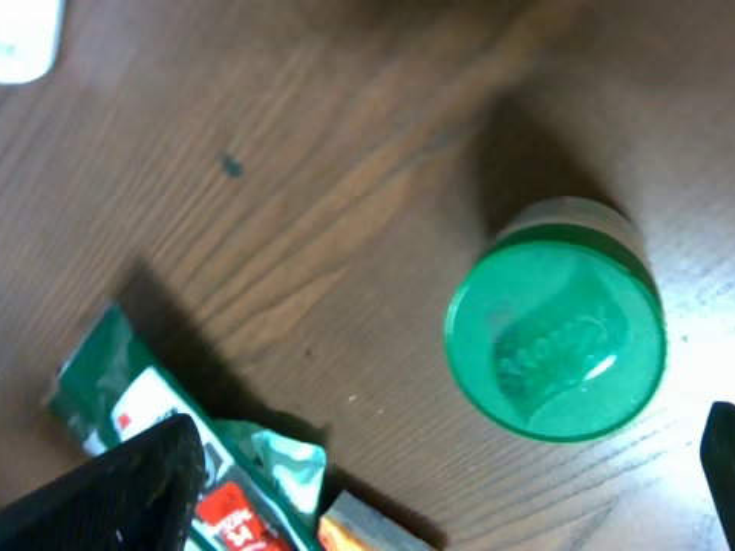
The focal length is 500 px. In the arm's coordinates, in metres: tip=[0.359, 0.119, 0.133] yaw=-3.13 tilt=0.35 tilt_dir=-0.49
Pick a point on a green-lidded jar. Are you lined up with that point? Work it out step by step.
Green-lidded jar: pixel (555, 326)
Going straight down, the gripper lands at: (505, 339)
Offset right in the picture ≈ 0.015 m
Offset up in the picture ≈ 0.006 m
Picture right, in the arm's axes = (cos(yaw), sin(yaw)) = (cos(-3.13), sin(-3.13)) = (-1.000, -0.012)
Picture up, in the arm's axes = (-sin(yaw), cos(yaw)) = (0.012, -1.000)
Move = offset right * picture right + offset up * picture up = 0.015 * (-1.000, -0.012) + 0.006 * (0.012, -1.000) = (-0.015, -0.006) m
Target = tip + move = (0.359, 0.119) + (-0.015, -0.006) = (0.344, 0.113) m
Length of the move = sqrt((-0.015)^2 + (-0.006)^2) = 0.016 m
Lined up (within 0.02 m)? 0.016 < 0.02, so yes
